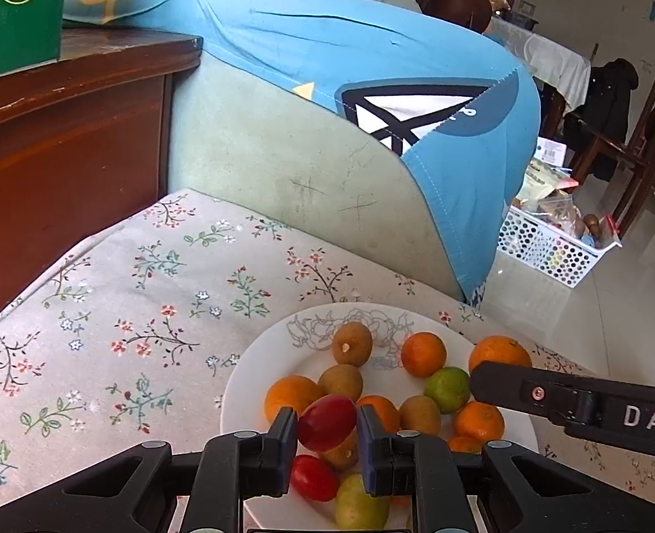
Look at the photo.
Depth of the spot at pixel 455,518 from the viewer?

0.062 m.

Need the closer of the spot at pixel 148,164 and the spot at pixel 40,229 to the camera.

The spot at pixel 40,229.

Find out if the spot at pixel 411,215 is farther than 0.2 m from the camera
(yes/no)

Yes.

I need to know which of the spot at pixel 570,97 and the spot at pixel 194,177 is farther from the camera.

The spot at pixel 570,97.

